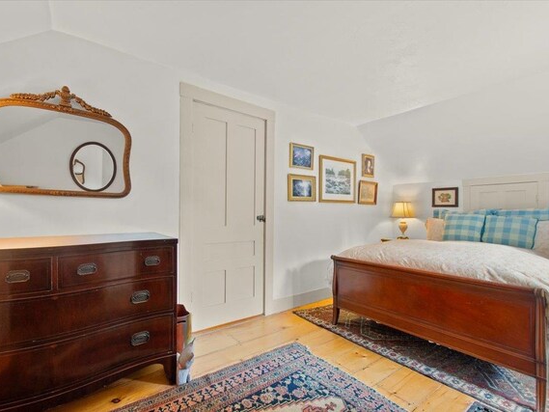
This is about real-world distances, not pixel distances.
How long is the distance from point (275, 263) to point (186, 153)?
1487mm

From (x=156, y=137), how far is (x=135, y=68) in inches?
21.6

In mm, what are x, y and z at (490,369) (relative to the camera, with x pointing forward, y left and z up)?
(2035, -1519, -1147)

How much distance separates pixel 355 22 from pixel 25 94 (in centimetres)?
214

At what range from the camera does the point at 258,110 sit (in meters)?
2.99

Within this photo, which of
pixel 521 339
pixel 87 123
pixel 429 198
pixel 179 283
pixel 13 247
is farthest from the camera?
pixel 429 198

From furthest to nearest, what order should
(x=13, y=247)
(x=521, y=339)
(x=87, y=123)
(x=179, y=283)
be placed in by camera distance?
(x=179, y=283) → (x=87, y=123) → (x=521, y=339) → (x=13, y=247)

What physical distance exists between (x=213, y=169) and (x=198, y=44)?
3.42 feet

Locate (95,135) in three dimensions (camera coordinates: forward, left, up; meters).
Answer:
(2.06, 1.29, 0.51)

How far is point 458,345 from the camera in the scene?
1.97 metres

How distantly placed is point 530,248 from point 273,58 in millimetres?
2963

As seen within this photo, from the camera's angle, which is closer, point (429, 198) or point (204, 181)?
point (204, 181)

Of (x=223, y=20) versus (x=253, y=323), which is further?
(x=253, y=323)

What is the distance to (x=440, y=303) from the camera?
2.08 meters

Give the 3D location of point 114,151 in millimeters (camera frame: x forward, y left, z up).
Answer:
(2140, 1199, 411)

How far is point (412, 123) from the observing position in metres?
3.68

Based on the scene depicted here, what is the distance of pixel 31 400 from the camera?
1.39 metres

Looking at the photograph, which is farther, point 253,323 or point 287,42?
point 253,323

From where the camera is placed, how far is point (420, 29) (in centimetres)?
191

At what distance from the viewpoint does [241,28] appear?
1.91 metres

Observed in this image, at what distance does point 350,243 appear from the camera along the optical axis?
157 inches

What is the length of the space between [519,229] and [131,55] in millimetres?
3862

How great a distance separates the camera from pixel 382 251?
2.56m
